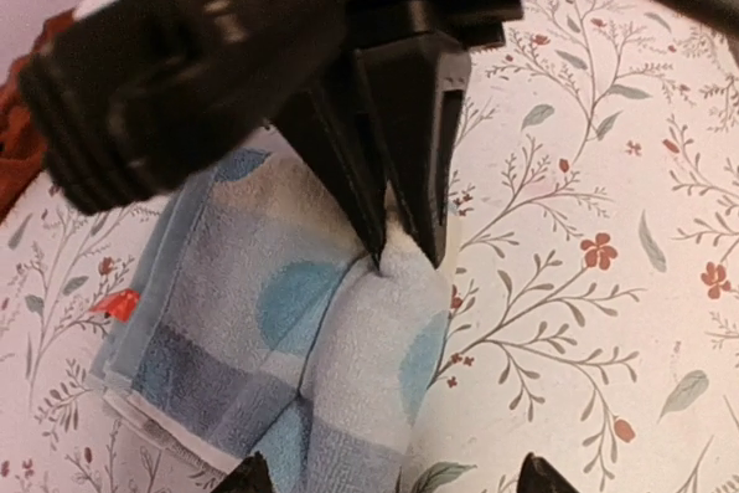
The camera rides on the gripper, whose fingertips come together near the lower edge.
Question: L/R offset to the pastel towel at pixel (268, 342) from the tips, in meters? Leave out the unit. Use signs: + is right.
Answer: -0.048

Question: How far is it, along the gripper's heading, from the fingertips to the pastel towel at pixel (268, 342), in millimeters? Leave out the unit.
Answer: 65

